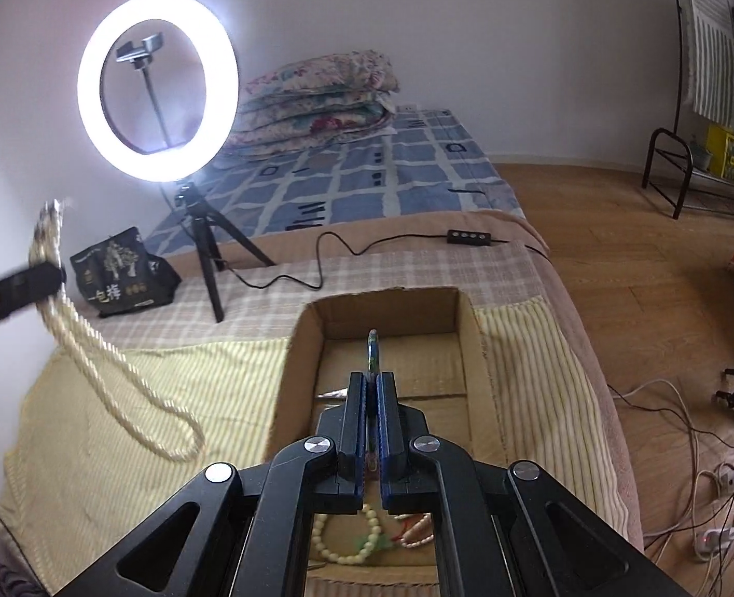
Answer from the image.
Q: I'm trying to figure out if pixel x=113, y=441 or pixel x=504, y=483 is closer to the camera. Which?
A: Pixel x=504, y=483.
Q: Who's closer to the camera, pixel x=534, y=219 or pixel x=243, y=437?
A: Pixel x=243, y=437.
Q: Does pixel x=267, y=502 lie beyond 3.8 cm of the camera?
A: Yes.
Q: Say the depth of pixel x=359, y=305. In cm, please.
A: About 33.4 cm.
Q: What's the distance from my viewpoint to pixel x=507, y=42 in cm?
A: About 101.7 cm.
